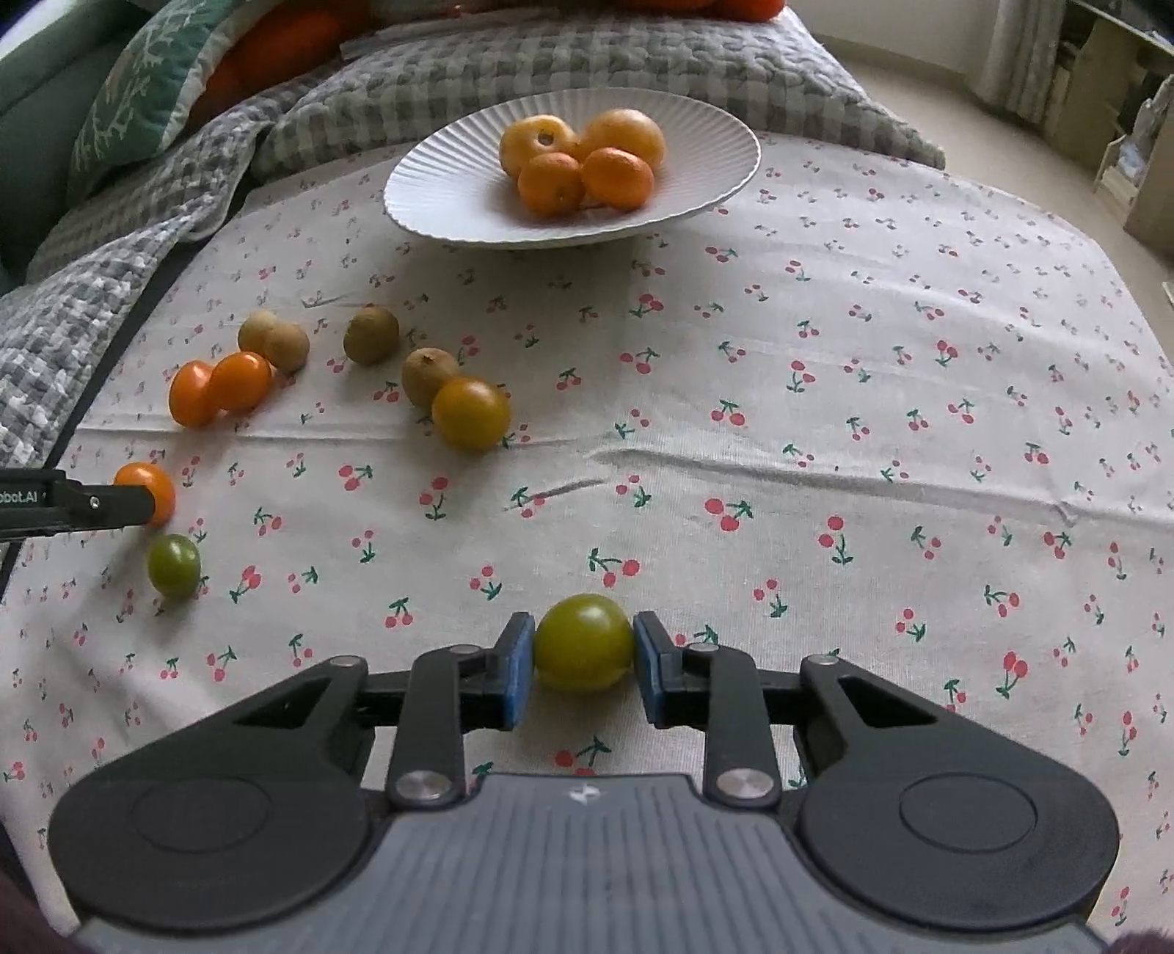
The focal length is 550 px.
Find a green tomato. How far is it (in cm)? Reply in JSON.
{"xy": [585, 643], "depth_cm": 13.4}
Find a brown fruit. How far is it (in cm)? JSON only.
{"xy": [430, 369], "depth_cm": 21.4}
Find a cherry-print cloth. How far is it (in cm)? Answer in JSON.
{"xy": [862, 412], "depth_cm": 21.1}
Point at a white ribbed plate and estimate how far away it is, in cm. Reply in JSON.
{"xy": [450, 190], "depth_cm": 28.6}
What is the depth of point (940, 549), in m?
0.176
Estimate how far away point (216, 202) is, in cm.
35.0
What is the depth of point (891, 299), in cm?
24.3
